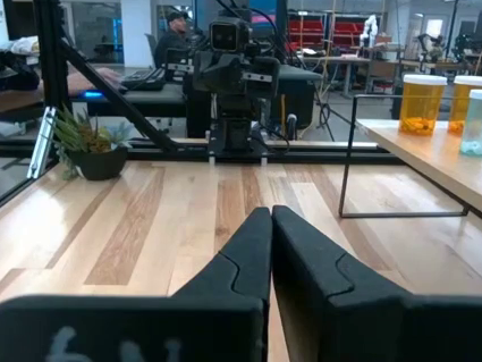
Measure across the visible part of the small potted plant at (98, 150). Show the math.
Real size: about 12.6 cm
Endpoints: (55, 141), (126, 157)
Apparent size = sqrt((126 - 55)^2 + (157 - 141)^2) = 73 px
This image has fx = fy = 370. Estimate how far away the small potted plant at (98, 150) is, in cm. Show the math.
Depth = focal length * real size / apparent size = 370 * 12.6 / 73 = 63.9 cm
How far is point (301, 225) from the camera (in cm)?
9.1
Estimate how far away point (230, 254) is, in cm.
7.4
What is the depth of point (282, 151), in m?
0.754
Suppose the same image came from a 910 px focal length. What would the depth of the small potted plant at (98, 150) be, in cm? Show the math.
Depth = focal length * real size / apparent size = 910 * 12.6 / 73 = 157.1 cm
